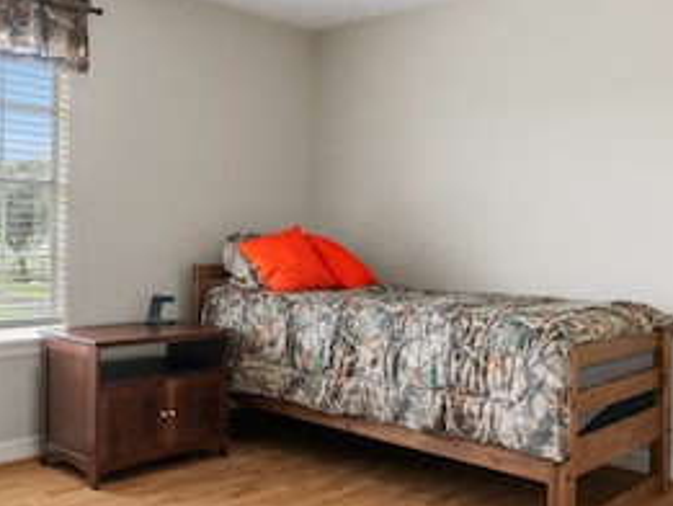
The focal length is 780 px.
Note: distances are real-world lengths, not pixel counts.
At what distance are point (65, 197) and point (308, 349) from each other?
141 centimetres

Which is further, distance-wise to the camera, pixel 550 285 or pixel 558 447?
pixel 550 285

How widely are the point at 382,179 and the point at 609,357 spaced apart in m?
1.98

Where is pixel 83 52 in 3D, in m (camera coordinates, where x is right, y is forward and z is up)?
(-1.25, 3.68, 0.99)

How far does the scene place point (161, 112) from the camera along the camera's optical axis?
417 cm

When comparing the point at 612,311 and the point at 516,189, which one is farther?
the point at 516,189

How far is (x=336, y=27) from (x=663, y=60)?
198 cm

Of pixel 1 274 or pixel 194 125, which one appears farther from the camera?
pixel 194 125

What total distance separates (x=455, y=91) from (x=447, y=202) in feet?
2.07

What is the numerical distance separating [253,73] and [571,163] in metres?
1.87

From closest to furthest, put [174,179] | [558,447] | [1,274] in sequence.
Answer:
[558,447] → [1,274] → [174,179]

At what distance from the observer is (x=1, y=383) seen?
3.47 m

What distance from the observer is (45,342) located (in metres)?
3.54

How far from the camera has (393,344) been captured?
342 cm

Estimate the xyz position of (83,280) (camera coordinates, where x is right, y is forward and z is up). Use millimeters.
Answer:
(-1287, 3808, -139)

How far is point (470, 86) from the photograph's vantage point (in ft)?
14.9

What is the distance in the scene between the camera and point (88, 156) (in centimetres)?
379

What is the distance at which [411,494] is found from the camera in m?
3.55

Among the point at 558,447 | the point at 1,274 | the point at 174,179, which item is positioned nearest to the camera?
the point at 558,447

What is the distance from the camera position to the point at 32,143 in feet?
11.9

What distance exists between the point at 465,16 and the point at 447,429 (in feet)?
7.96

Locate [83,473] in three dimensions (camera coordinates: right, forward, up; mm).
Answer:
(-1141, 3388, -995)

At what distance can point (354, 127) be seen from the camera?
5042mm
